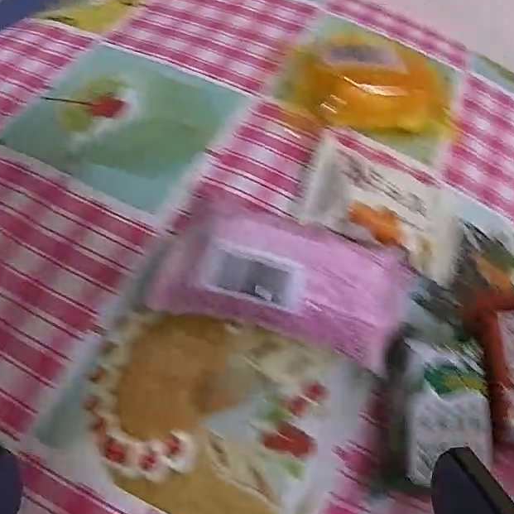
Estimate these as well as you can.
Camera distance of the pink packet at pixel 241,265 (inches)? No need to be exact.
8 in
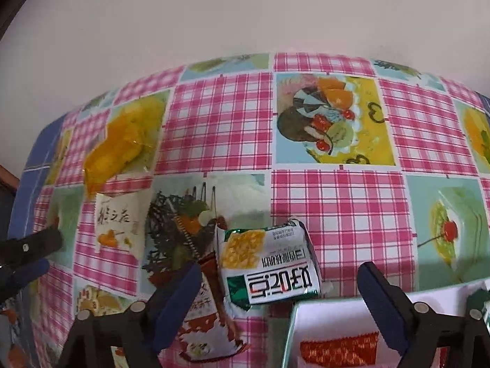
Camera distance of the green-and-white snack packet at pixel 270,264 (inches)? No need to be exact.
5 in
